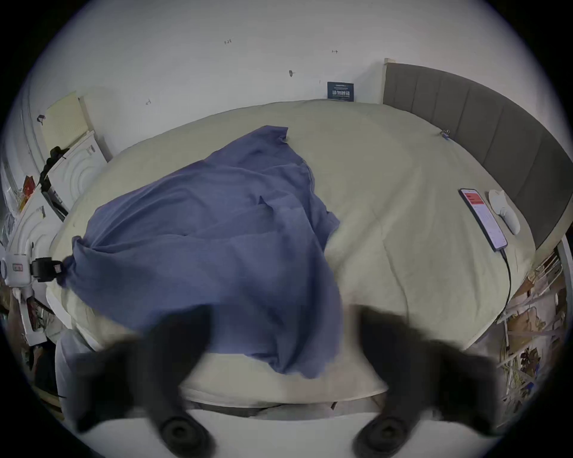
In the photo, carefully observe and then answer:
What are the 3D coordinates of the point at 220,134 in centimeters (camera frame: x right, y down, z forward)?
(-21.8, -31.4, 48.1)

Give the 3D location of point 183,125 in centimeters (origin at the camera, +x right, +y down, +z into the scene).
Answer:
(-64.9, -65.3, 80.8)

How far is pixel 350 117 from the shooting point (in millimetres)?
499

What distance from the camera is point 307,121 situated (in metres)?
0.474

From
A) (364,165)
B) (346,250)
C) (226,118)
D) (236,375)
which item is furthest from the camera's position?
(226,118)

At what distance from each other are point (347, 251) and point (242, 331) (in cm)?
15.3

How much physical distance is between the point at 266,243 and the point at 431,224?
0.252 meters

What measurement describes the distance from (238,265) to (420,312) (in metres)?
0.231

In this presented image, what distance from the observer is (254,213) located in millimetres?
264

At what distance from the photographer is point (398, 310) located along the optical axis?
0.467 feet

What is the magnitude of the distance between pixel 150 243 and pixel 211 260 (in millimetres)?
147

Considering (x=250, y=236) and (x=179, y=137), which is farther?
(x=179, y=137)

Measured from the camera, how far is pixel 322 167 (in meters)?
0.295

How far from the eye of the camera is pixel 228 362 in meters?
0.134

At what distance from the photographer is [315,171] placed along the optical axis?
0.951ft

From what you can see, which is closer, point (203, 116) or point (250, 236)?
point (250, 236)

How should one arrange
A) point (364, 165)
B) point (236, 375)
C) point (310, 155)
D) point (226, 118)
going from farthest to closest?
point (226, 118)
point (310, 155)
point (364, 165)
point (236, 375)

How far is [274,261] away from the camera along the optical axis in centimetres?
21.3

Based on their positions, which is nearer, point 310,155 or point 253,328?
point 253,328

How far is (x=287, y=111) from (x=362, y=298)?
0.714m

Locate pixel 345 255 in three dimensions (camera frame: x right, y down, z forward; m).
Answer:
(0.069, 0.030, 0.188)

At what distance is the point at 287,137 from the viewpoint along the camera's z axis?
396 mm

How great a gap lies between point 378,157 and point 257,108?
747mm
